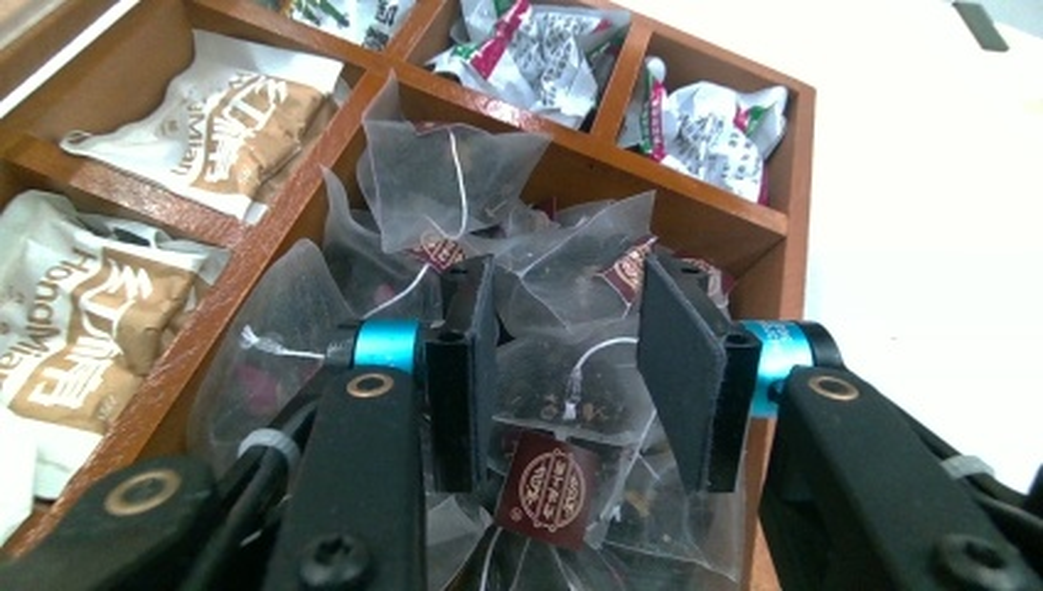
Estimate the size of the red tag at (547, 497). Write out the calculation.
Physical span ~ 2.0 cm
Endpoints: (534, 538), (565, 445)
Span in the image = sqrt((565 - 534)**2 + (538 - 445)**2) = 98 px
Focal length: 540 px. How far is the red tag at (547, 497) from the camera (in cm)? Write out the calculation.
Depth = focal length * physical span / span in the image = 540 * 2.0 / 98 = 11.0 cm
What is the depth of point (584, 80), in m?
0.167
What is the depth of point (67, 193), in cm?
11.9
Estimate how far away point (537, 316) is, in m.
0.123
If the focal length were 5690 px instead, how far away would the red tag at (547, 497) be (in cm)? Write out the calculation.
Depth = focal length * physical span / span in the image = 5690 * 2.0 / 98 = 116.1 cm
